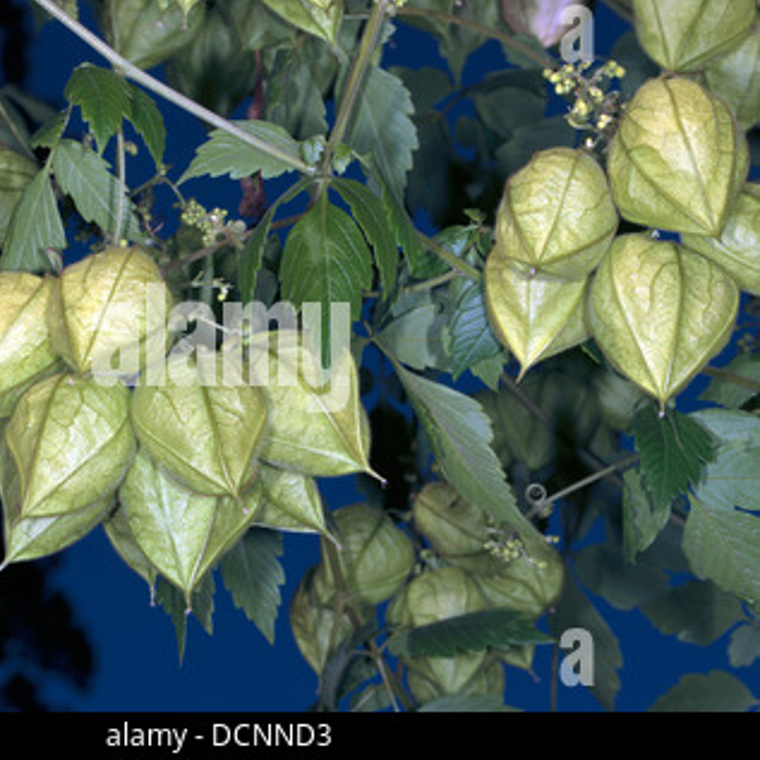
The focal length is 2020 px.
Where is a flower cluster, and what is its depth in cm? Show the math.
Location: (588, 94)
Edge pixels: (569, 63), (610, 130)
Size in pixels = √((610 - 569)² + (130 - 63)²) = 79 px
Actual size ≈ 2.0 cm
Depth = focal length × actual size / size in pixels = 2020 × 2.0 / 79 = 51.1 cm
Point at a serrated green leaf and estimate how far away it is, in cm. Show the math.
Location: (468, 451)
Edge pixels: (401, 368), (535, 552)
Size in pixels = √((535 - 401)² + (552 - 368)²) = 228 px
Actual size ≈ 5.9 cm
Depth = focal length × actual size / size in pixels = 2020 × 5.9 / 228 = 52.3 cm
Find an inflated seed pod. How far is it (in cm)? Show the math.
Location: (660, 312)
Edge pixels: (631, 236), (686, 384)
Size in pixels = √((686 - 631)² + (384 - 236)²) = 158 px
Actual size ≈ 3.7 cm
Depth = focal length × actual size / size in pixels = 2020 × 3.7 / 158 = 47.3 cm
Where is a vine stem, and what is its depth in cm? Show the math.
Location: (480, 29)
Edge pixels: (406, 5), (555, 65)
Size in pixels = √((555 - 406)² + (65 - 5)²) = 161 px
Actual size ≈ 4.3 cm
Depth = focal length × actual size / size in pixels = 2020 × 4.3 / 161 = 54.0 cm
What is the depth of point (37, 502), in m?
0.455
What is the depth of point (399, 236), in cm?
48.6
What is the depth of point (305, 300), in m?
0.465
